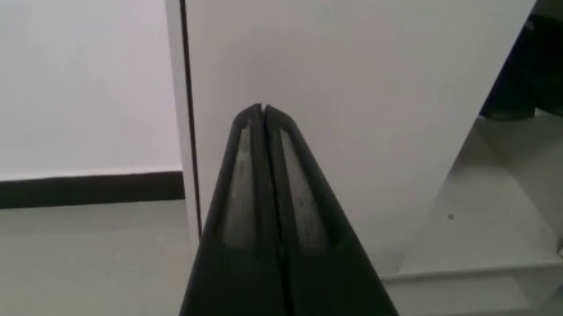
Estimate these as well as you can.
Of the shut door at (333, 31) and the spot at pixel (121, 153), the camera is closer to the shut door at (333, 31).
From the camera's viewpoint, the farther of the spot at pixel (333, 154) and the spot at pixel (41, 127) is the spot at pixel (41, 127).
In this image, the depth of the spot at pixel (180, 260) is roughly 28.4 in.
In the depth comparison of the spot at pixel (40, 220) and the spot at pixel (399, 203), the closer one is the spot at pixel (399, 203).
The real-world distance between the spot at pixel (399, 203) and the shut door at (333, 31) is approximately 8.9 in.
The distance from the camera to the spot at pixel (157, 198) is 30.8 in.
